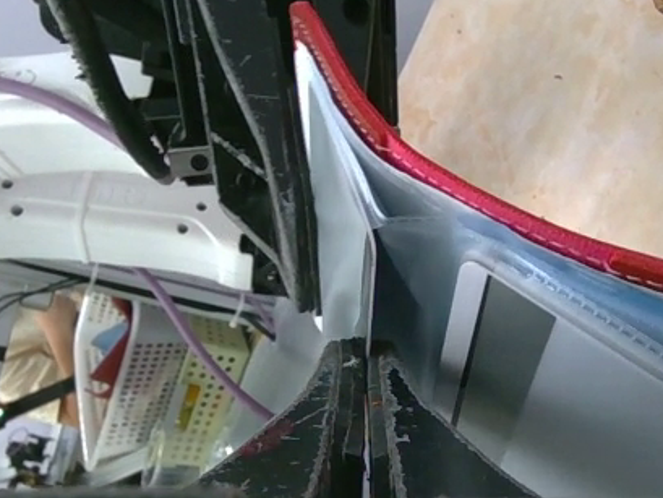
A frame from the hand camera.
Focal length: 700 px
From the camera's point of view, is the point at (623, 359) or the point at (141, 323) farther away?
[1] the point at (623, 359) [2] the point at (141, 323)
2

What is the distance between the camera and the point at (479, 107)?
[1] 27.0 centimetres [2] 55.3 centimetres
2

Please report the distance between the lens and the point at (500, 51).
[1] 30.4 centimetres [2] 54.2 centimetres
2

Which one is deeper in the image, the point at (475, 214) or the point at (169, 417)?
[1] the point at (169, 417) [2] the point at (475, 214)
1

